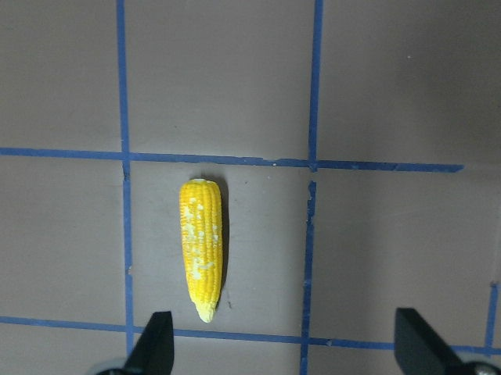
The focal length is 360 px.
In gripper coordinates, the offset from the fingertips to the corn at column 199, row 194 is 8.0 cm left, 1.8 cm up and 28.5 cm forward.
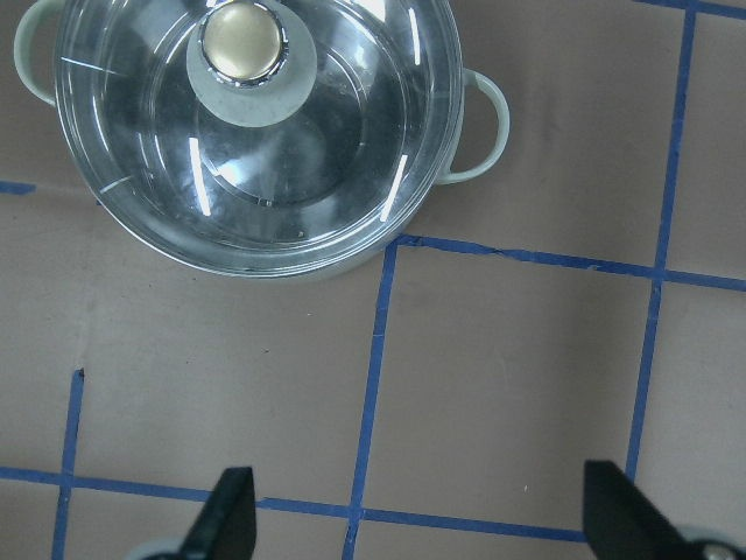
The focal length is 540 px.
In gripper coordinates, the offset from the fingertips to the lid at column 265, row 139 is 9.7 cm left, 13.6 cm up and 27.3 cm forward.
